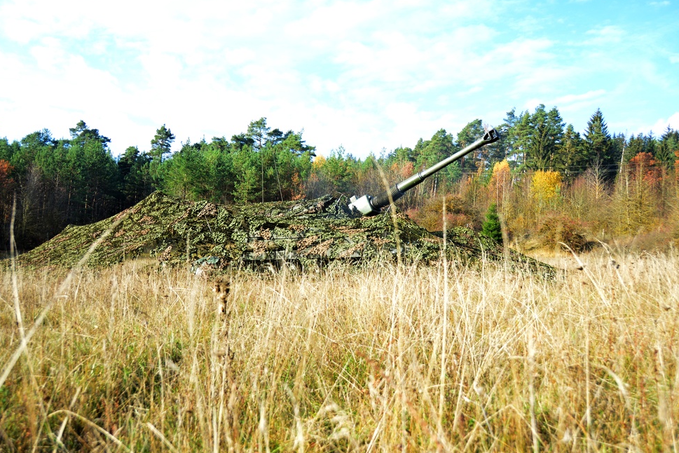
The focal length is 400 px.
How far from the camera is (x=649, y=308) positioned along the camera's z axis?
2.64 metres

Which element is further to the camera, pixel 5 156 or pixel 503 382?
pixel 5 156

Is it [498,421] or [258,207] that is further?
[258,207]

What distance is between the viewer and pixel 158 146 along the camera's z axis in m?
47.7

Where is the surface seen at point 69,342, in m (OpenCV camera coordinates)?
(-1.47, 0.63, 2.22)

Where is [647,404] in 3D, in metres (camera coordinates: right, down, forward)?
(1.11, 0.64, 1.45)

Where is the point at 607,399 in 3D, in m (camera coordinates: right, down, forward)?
(0.94, 0.61, 1.41)

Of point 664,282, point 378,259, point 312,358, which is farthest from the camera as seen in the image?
point 378,259

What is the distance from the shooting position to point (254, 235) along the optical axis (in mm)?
4937

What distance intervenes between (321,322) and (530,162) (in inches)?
1811

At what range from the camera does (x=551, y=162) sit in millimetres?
41481

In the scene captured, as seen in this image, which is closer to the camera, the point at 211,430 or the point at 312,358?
the point at 211,430

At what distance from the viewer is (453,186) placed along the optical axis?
125 feet

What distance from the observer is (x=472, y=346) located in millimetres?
1727

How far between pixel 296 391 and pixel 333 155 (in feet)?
131

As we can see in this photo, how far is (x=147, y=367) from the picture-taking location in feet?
6.66

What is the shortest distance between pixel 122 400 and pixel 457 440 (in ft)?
4.49

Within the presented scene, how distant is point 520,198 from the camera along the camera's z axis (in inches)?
1102

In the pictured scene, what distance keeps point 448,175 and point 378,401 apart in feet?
183

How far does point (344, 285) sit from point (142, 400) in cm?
191

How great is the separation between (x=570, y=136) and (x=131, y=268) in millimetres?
48561

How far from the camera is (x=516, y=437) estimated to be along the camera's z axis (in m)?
1.24

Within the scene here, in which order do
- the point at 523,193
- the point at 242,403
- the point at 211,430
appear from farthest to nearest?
the point at 523,193 → the point at 242,403 → the point at 211,430
